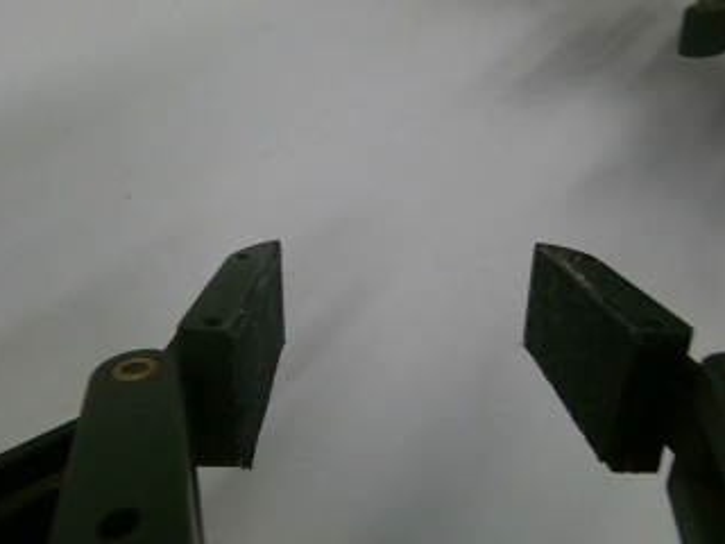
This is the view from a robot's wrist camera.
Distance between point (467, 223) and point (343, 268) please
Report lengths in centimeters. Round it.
5 cm.
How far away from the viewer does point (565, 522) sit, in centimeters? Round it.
15 cm.
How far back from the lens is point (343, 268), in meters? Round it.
0.16 m.
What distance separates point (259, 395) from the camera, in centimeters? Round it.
8 cm.
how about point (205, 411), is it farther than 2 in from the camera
Yes.
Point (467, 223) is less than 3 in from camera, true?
No.
